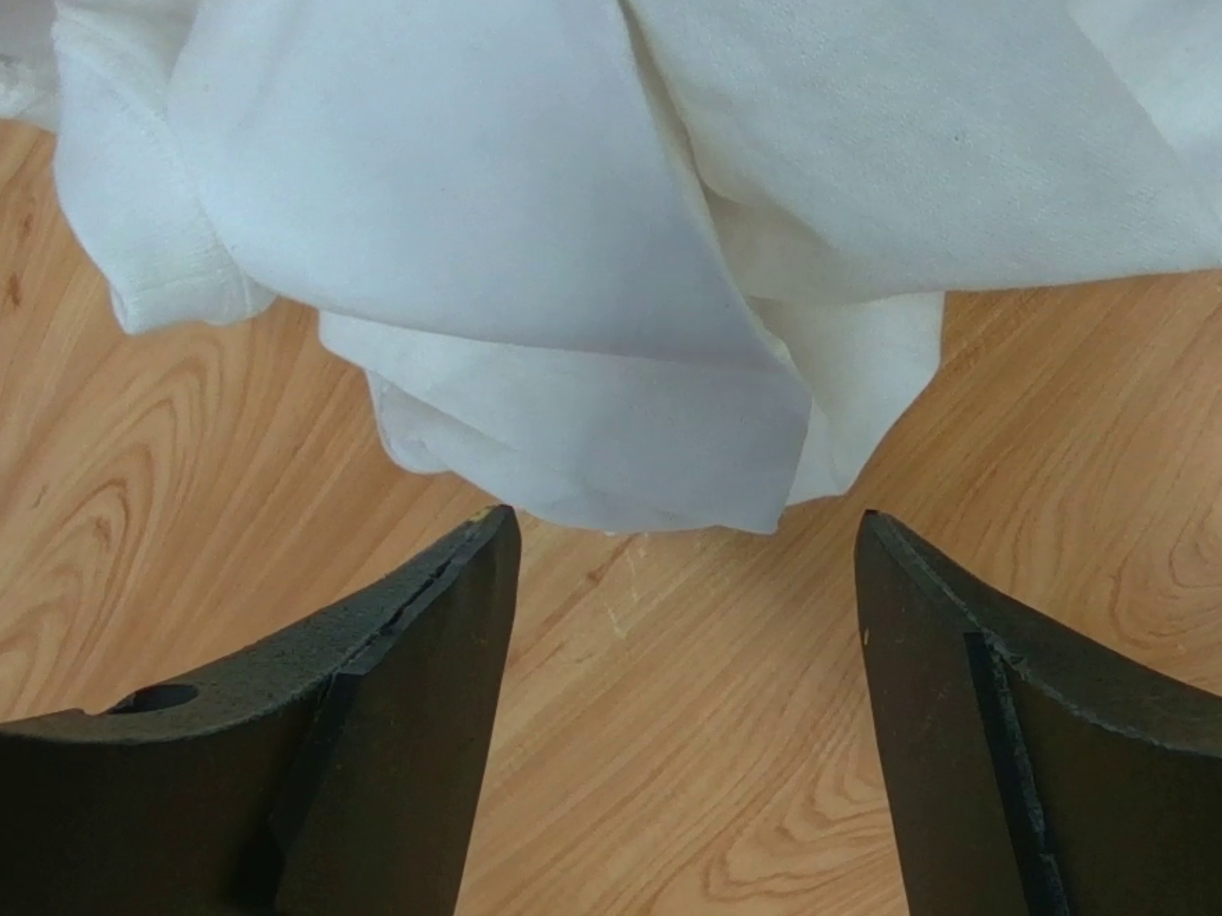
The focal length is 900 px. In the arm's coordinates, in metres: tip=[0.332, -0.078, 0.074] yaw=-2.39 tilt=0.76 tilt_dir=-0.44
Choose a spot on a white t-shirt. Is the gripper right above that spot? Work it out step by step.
White t-shirt: at (625, 189)
Going straight down, the gripper lands at: (782, 461)
Error right in the picture ≈ -0.004 m
Error up in the picture ≈ 0.056 m
Picture right, in the arm's axes = (cos(yaw), sin(yaw)) = (cos(-2.39), sin(-2.39)) = (-0.731, -0.683)
Picture up, in the arm's axes = (-sin(yaw), cos(yaw)) = (0.683, -0.731)
Move = error right × picture right + error up × picture up = -0.004 × (-0.731, -0.683) + 0.056 × (0.683, -0.731) = (0.041, -0.038) m
Goal = tip + move = (0.332, -0.078) + (0.041, -0.038) = (0.373, -0.116) m
Distance to move = √(0.041² + (-0.038)²) = 0.056 m
Lined up (within 0.02 m)? 0.056 ≥ 0.02, so no
